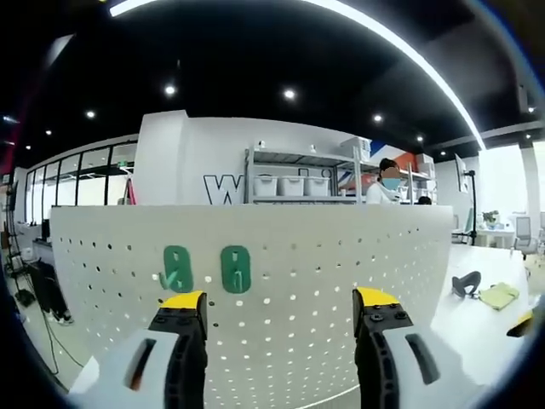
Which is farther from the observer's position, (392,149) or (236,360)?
(392,149)

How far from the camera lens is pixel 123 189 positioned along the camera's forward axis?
235.2cm

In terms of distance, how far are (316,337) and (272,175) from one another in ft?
8.514

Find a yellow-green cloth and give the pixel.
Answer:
(496,295)

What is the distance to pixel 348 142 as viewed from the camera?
2.680 m

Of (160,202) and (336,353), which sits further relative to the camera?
(160,202)

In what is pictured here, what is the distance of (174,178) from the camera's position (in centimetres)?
208.9

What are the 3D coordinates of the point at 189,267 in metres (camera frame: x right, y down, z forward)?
(-0.075, 0.051, 0.136)

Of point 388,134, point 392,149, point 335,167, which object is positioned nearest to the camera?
point 335,167

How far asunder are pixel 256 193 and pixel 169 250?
1.949m

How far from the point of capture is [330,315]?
172mm

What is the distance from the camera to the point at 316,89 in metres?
2.295

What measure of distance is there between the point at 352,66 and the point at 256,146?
179.8 cm

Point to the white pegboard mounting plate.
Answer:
(306,273)

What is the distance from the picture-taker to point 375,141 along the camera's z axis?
335.6cm

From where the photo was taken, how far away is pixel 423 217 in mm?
217

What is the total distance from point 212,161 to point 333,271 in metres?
2.608

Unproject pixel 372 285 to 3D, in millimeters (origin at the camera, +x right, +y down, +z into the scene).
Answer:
(119, 96, 187)

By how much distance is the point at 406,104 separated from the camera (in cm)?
225.1

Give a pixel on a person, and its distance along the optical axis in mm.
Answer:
[387,183], 1353 mm
